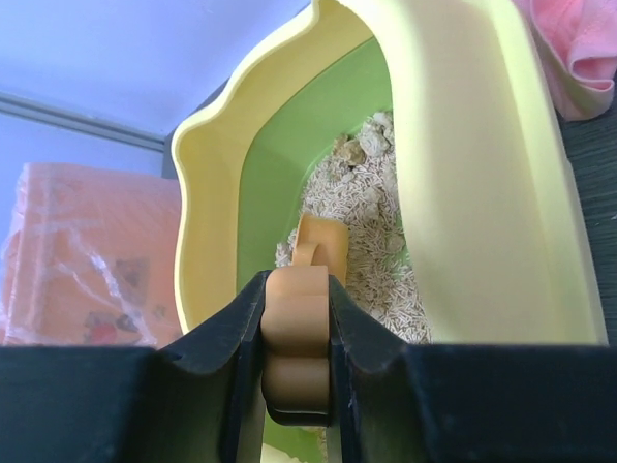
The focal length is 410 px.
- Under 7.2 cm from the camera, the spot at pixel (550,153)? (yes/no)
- no
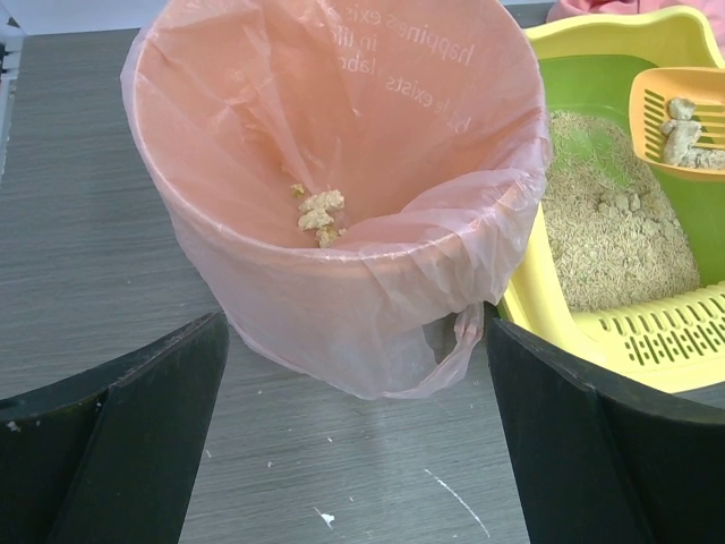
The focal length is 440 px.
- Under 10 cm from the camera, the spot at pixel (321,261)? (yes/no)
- no
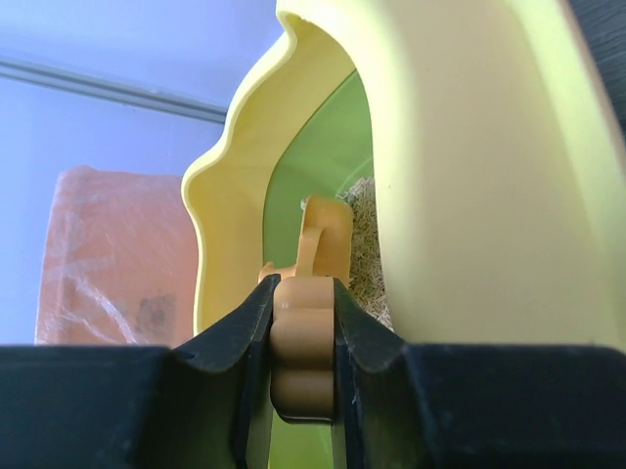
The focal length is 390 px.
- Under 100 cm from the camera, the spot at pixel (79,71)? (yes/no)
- yes
